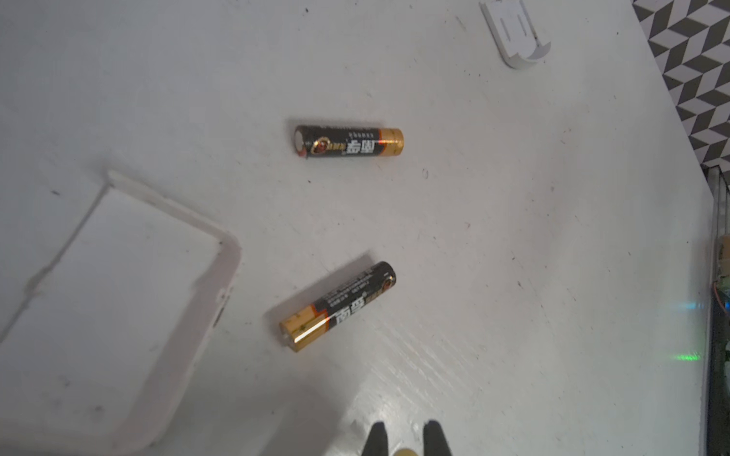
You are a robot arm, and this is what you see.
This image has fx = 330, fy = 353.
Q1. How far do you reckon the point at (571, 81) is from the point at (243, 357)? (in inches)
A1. 11.3 inches

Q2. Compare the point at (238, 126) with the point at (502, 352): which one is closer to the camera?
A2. the point at (238, 126)

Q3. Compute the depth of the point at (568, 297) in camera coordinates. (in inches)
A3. 7.5 inches

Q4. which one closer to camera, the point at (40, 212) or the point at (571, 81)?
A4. the point at (40, 212)

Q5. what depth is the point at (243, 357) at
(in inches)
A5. 3.9 inches

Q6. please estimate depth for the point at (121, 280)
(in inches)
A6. 3.5 inches

